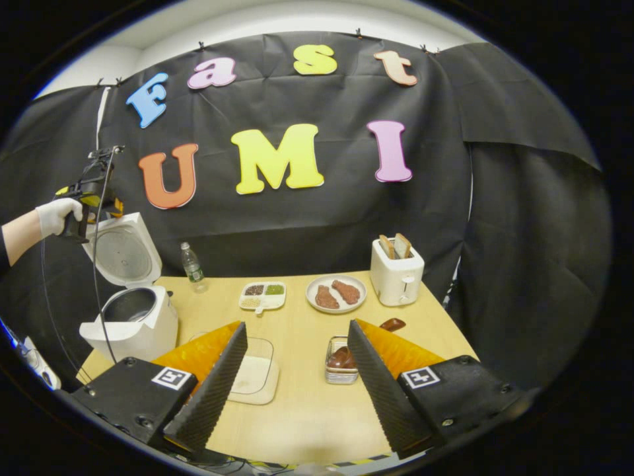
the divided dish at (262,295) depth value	70cm
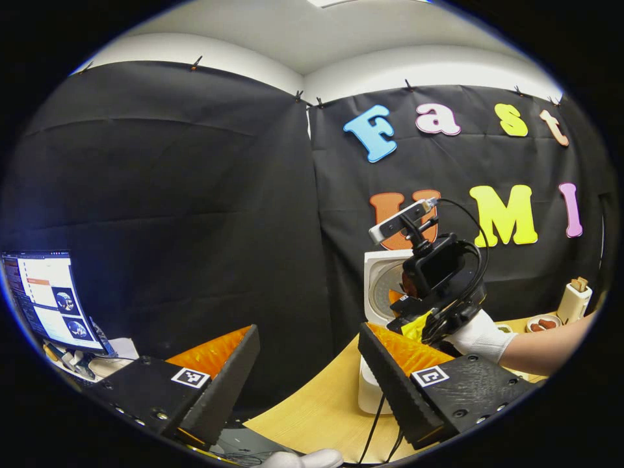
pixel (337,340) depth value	93cm
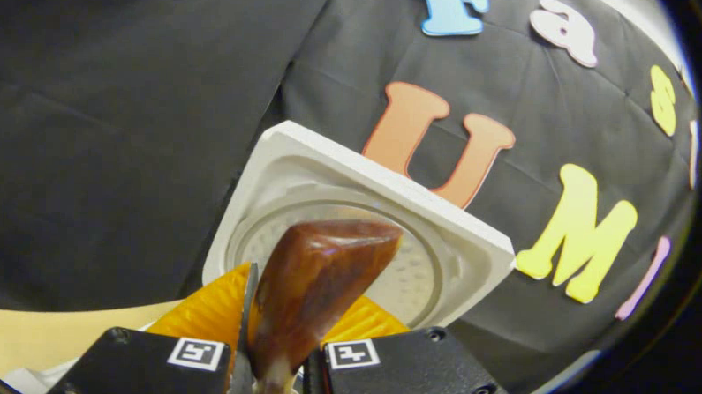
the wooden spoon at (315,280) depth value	6cm
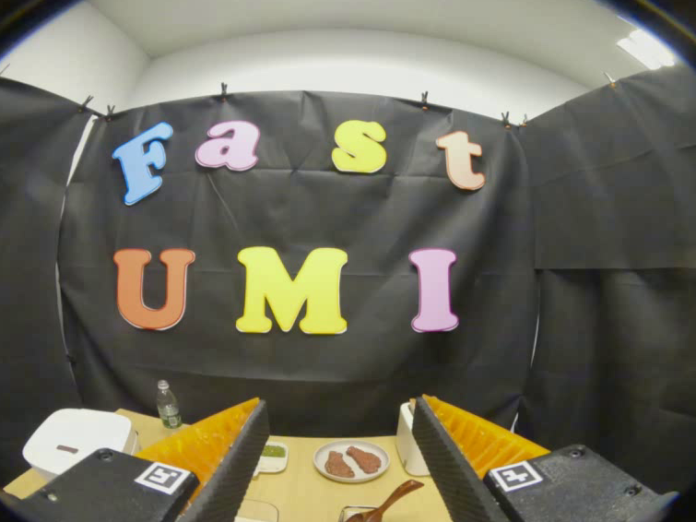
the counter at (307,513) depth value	40cm
